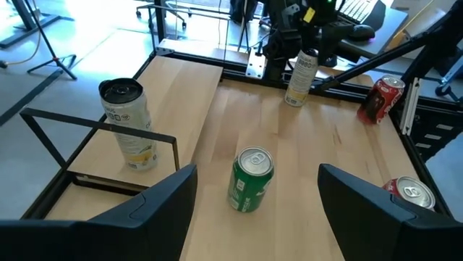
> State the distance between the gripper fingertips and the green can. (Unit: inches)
Approx. 9.3 inches.
